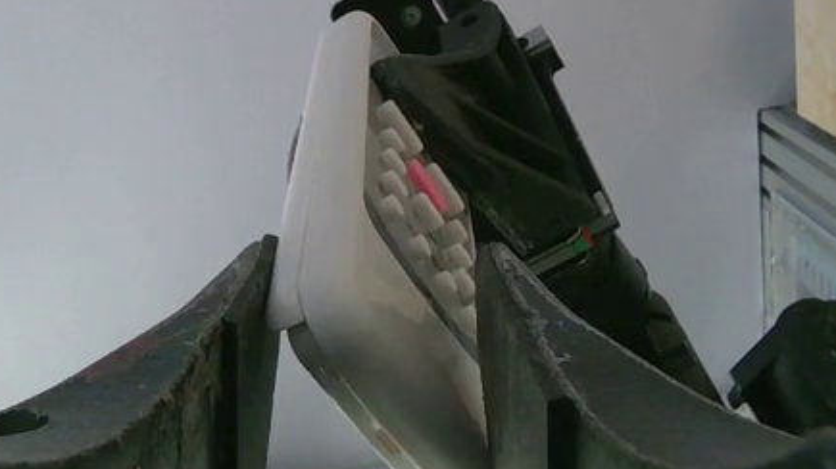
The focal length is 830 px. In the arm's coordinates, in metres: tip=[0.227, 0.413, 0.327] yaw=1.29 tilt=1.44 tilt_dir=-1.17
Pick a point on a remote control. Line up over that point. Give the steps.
Remote control: at (371, 293)
Spot straight below the gripper: right of the picture
Gap right in the picture: about 0.002 m
Gap up in the picture: about 0.027 m
Picture right, in the arm's axes = (cos(yaw), sin(yaw)) = (cos(1.29), sin(1.29)) = (0.277, 0.961)
Picture up, in the arm's axes = (-sin(yaw), cos(yaw)) = (-0.961, 0.277)
Move = gap right * picture right + gap up * picture up = 0.002 * (0.277, 0.961) + 0.027 * (-0.961, 0.277) = (-0.025, 0.009) m
Goal = tip + move = (0.227, 0.413) + (-0.025, 0.009) = (0.202, 0.422) m
Distance to move = sqrt((-0.025)^2 + 0.009^2) = 0.027 m
Lined up to begin with (within 0.02 m)? 0.027 >= 0.02, so no
